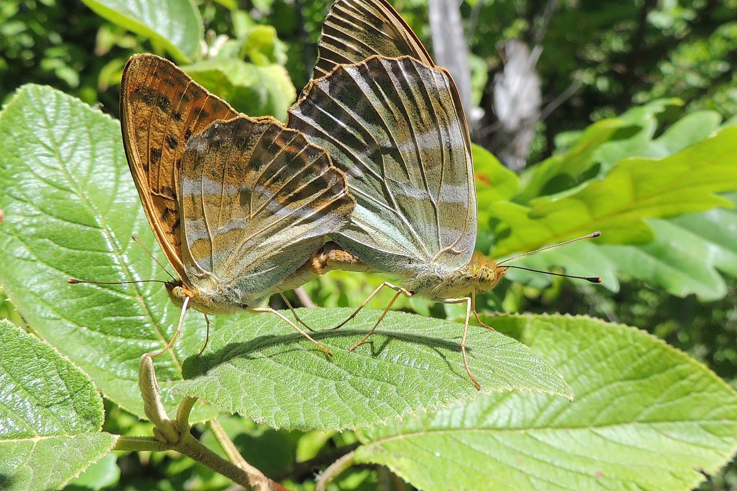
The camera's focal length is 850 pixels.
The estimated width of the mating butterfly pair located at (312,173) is 5 cm.
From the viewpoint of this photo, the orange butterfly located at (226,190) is 13 cm away.
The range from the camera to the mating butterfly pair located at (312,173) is 13 cm.
